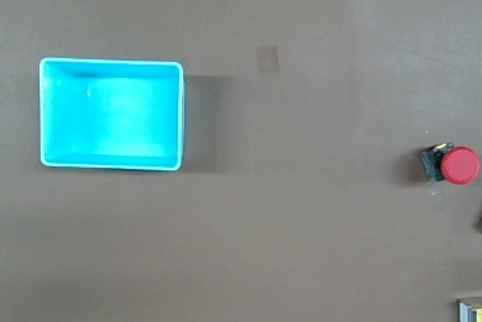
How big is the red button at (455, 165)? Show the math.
True size ≈ 3.9 cm
Endpoints: (440, 165), (480, 165)
Size in the image = 480 − 440 = 40 px
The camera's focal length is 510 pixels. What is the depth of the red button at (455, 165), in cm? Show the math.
Distance = focal length × true size ÷ size in the image = 510 × 3.9 ÷ 40 = 49.7 cm
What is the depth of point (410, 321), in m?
0.613
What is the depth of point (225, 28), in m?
0.570
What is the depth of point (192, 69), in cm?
57.6
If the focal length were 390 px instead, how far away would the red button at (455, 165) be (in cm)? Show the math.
Distance = focal length × true size ÷ size in the image = 390 × 3.9 ÷ 40 = 38.0 cm
